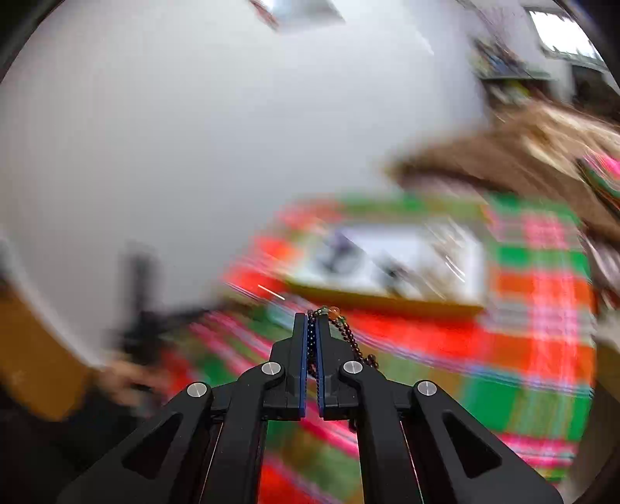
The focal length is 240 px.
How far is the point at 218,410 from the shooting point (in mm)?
60

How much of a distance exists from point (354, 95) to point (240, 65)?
1.863 feet

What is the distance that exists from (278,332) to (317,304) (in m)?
0.07

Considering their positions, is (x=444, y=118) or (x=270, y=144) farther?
(x=444, y=118)

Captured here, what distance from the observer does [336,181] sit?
111.9cm

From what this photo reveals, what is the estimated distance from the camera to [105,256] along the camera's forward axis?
0.77 meters

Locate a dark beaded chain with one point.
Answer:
(350, 341)

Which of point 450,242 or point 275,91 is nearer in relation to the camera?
point 450,242

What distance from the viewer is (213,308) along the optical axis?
0.952 feet

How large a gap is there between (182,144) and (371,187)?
0.95 meters

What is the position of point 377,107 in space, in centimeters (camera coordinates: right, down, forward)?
(36.3, -80.2, 103.3)

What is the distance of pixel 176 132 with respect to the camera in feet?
2.42

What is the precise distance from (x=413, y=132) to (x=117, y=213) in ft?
5.21

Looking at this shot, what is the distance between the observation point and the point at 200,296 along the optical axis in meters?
1.05

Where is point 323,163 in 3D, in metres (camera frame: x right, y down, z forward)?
(0.072, -0.457, 1.055)

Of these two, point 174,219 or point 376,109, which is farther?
point 376,109

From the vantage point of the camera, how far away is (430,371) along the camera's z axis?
7.17 inches

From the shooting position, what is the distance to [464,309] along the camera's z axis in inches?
7.59
